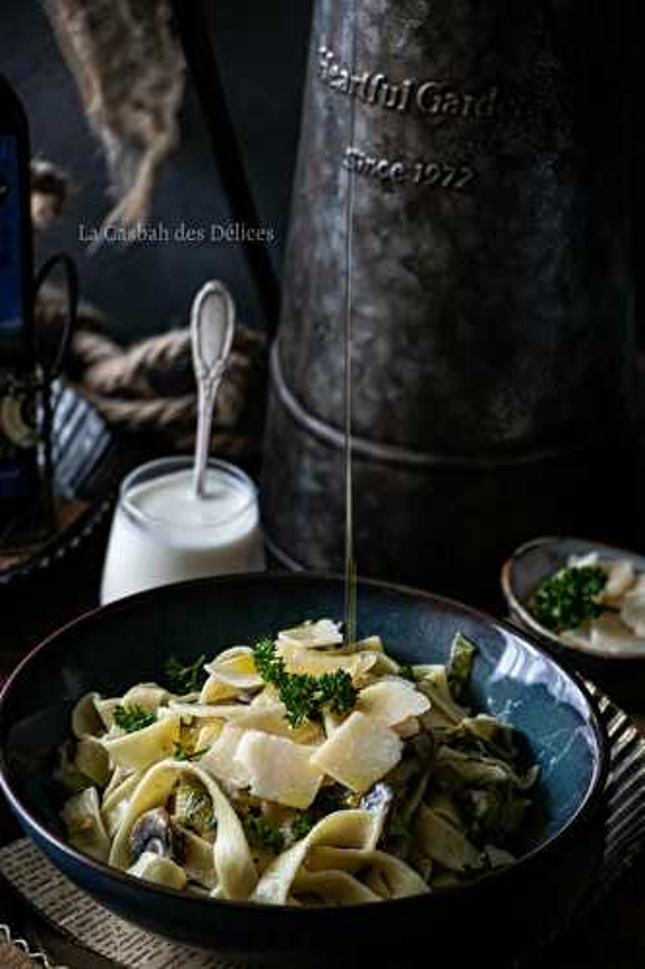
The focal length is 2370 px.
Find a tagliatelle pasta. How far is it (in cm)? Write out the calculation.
Position in the image: (297, 776)
Endpoints: (57, 776), (533, 772)
Span in the image = √((533 - 57)² + (776 - 772)²) = 476 px
True span ≈ 16.8 cm
Distance from the camera = focal length · true span / span in the image = 2370 · 16.8 / 476 = 83.6 cm
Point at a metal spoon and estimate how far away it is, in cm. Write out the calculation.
Position in the image: (210, 363)
Endpoints: (198, 497), (215, 283)
Span in the image = √((215 - 198)² + (497 - 283)²) = 215 px
True span ≈ 9.3 cm
Distance from the camera = focal length · true span / span in the image = 2370 · 9.3 / 215 = 102.5 cm
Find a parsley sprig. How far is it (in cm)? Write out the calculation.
Position in the image: (305, 687)
Endpoints: (254, 659), (351, 708)
Span in the image = √((351 - 254)² + (708 - 659)²) = 109 px
True span ≈ 3.8 cm
Distance from the camera = focal length · true span / span in the image = 2370 · 3.8 / 109 = 82.6 cm
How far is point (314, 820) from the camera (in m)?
0.823
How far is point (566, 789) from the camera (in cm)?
85.3
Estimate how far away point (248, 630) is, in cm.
93.4
